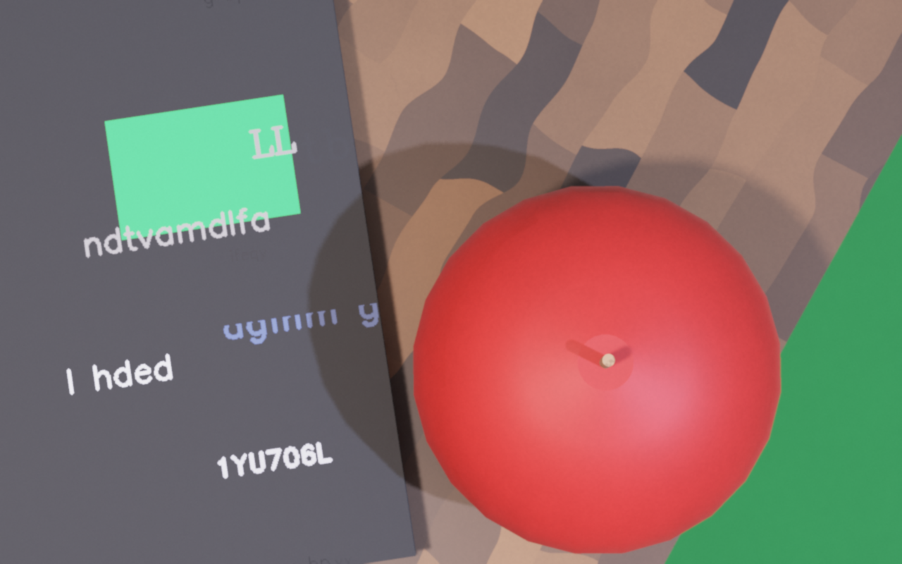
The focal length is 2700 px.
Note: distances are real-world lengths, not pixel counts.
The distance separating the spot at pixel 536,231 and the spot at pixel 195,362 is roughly 4 inches.
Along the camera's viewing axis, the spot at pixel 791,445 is 59 inches out.
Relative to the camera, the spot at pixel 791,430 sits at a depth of 59 inches.
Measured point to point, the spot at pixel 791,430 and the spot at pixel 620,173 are 36 inches apart.
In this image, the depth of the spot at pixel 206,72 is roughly 24 inches.
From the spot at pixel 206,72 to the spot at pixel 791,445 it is 37 inches.
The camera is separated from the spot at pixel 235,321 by 24 inches.
